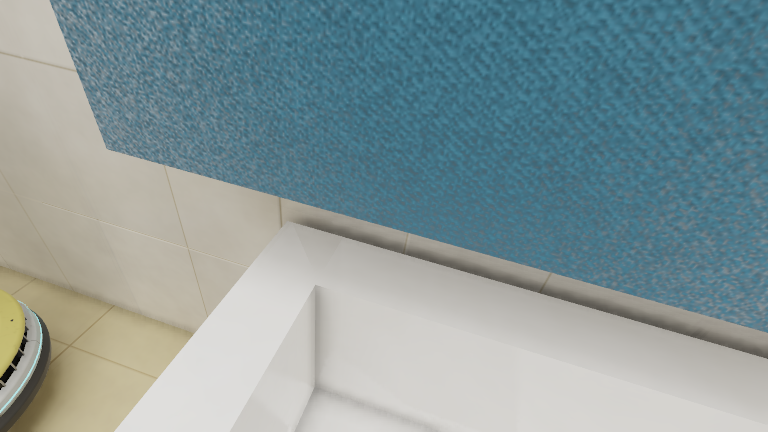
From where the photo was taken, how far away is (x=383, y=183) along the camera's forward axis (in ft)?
1.16

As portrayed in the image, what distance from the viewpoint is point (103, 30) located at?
0.34 meters

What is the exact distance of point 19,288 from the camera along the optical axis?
1155 millimetres

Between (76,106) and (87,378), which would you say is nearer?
(76,106)

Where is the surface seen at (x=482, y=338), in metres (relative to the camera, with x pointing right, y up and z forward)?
(0.143, -0.178, 0.534)

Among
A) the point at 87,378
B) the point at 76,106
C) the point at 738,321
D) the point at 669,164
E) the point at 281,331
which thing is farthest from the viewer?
the point at 87,378

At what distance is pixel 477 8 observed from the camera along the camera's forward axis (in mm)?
250

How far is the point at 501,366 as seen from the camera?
55.9cm

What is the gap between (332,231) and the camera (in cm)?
70.4

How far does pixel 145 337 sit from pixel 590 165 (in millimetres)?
1234

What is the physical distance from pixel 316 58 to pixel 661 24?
0.24m

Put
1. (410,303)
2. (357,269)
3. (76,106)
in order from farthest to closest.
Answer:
(76,106), (357,269), (410,303)

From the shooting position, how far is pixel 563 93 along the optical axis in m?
0.27

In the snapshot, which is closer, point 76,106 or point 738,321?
point 738,321

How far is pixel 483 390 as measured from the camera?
60.7 centimetres

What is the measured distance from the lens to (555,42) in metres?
0.25

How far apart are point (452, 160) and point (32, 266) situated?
4.724ft

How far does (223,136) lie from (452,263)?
17.42 inches

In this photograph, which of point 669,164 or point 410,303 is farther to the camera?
point 410,303

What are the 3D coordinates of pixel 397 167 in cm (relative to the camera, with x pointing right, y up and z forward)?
(1.2, 4.5, 33.9)

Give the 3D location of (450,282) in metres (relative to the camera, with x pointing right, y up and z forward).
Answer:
(0.110, -0.110, 0.607)

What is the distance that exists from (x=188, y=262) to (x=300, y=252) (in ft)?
1.45

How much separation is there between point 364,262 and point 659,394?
0.45 m
